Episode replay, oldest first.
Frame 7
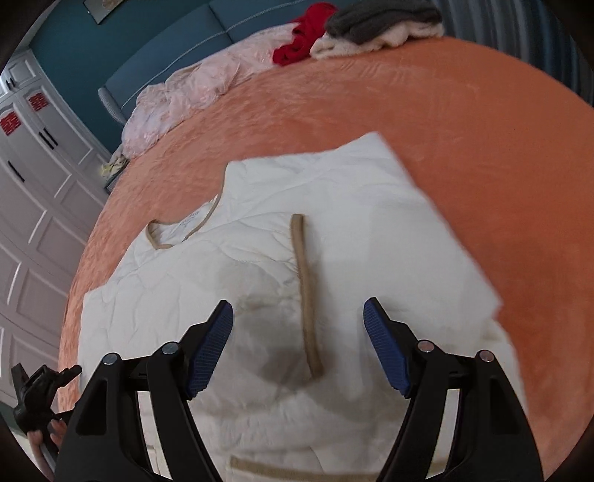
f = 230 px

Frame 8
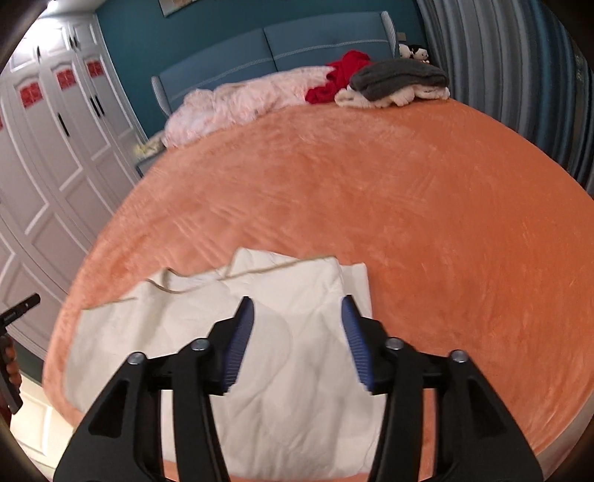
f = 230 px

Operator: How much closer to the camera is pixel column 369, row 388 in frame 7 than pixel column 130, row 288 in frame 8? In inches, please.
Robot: 12.5 in
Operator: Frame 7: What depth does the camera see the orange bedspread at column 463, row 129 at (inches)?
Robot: 8.2 in
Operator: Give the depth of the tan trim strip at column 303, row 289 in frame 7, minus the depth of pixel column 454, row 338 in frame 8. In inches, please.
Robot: -2.2 in
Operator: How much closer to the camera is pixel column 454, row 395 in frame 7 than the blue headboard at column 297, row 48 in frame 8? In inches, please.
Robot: 44.3 in
